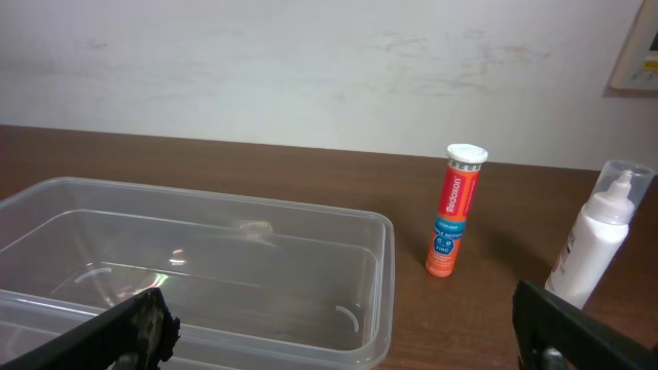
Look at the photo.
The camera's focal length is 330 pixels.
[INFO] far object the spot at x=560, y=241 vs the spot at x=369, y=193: spot at x=369, y=193
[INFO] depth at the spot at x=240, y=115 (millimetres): 636
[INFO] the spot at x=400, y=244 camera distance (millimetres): 389
